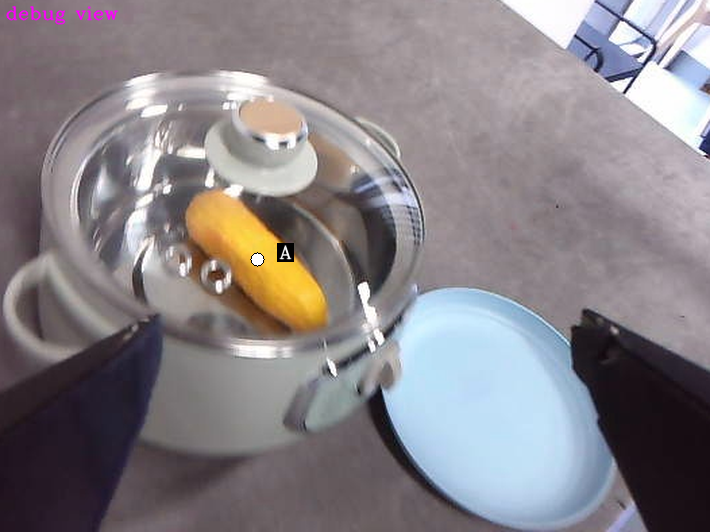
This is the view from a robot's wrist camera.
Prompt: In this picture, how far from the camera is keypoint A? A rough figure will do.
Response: 44 cm

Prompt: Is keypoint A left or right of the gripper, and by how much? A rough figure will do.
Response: left 8 cm

